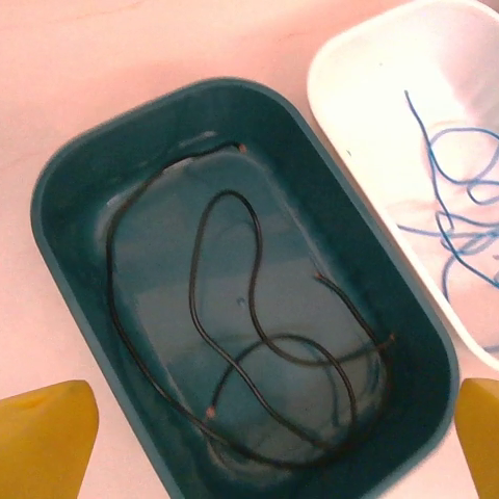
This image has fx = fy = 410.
> Does the distance from the fingertips to the dark teal plastic tray @ (x=320, y=229), in a straight line, come to more than 48 cm? (Y/N)
N
> Tell me if the white tray @ (x=468, y=72) is up or down from the dark teal plastic tray @ (x=320, y=229) in this photo.
up
> what side of the white tray @ (x=468, y=72) is the gripper on, horizontally speaking, in this image?
left
